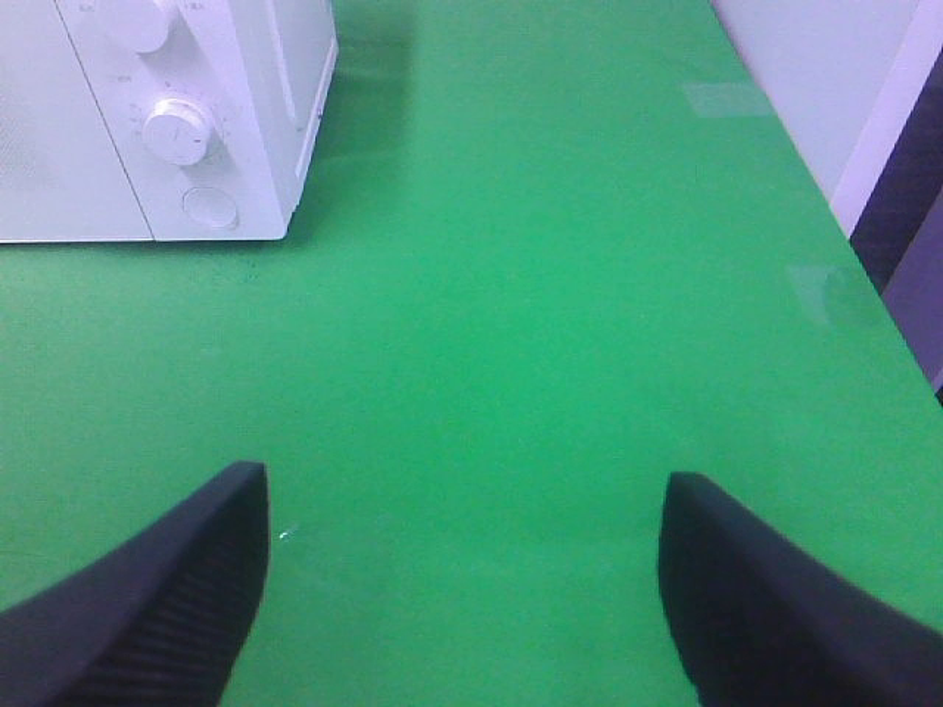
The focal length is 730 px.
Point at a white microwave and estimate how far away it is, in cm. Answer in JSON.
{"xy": [162, 118], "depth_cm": 43.0}
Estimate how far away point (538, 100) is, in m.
0.672
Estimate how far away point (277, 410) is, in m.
0.442
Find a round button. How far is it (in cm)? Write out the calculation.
Location: (211, 206)
Edges: (183, 208), (236, 208)
Apparent span = 236 − 183 = 53 px
Actual span ≈ 3.5 cm
Distance from the camera = focal length × actual span ÷ apparent span = 730 × 3.5 ÷ 53 = 48.2 cm
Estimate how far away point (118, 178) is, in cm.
47.9
